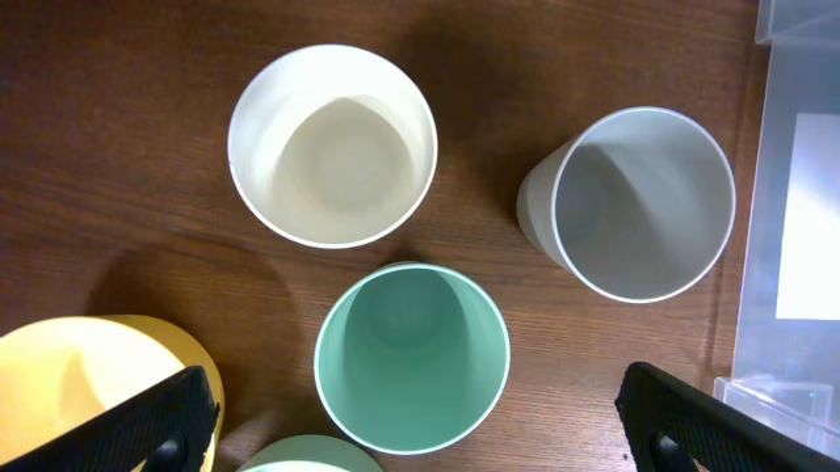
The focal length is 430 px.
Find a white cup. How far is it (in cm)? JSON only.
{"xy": [625, 205], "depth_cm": 23.4}
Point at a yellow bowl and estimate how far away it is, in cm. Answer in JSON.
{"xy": [80, 361], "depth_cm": 23.9}
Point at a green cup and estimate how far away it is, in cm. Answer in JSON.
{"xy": [412, 349], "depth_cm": 24.8}
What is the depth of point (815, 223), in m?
0.259
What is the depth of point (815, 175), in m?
0.257
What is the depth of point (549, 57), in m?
0.245
